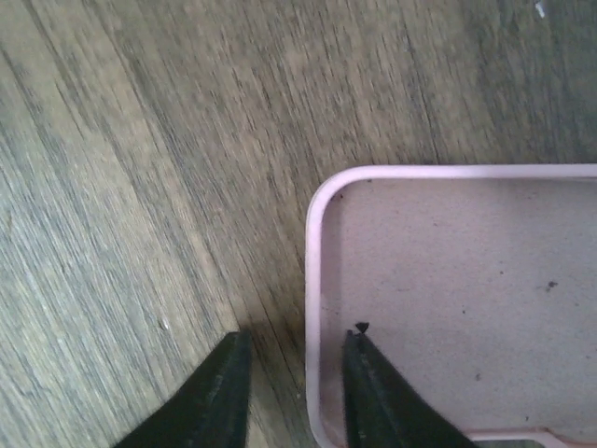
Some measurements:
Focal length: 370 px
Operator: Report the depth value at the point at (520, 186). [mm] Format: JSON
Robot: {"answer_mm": 99}
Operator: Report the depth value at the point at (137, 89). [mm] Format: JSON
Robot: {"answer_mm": 90}
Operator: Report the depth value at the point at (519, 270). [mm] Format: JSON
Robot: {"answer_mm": 102}
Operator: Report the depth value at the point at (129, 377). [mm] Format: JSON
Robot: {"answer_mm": 98}
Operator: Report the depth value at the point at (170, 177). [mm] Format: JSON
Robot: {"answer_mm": 93}
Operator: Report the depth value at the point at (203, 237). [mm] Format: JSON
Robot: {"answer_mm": 95}
